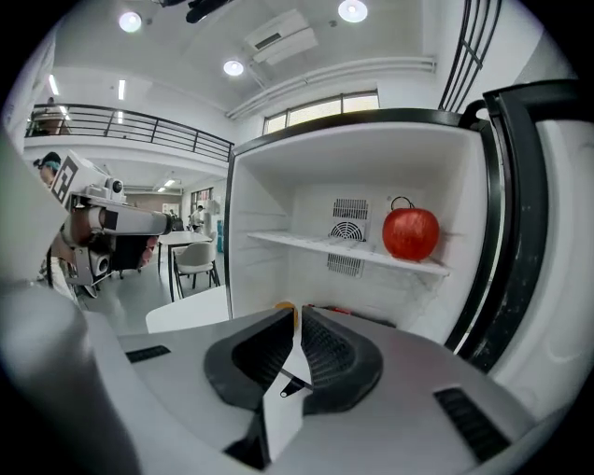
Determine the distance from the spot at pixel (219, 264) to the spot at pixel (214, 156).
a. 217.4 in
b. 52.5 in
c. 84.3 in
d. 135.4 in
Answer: d. 135.4 in
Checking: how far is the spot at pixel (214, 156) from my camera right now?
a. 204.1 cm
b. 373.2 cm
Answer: b. 373.2 cm
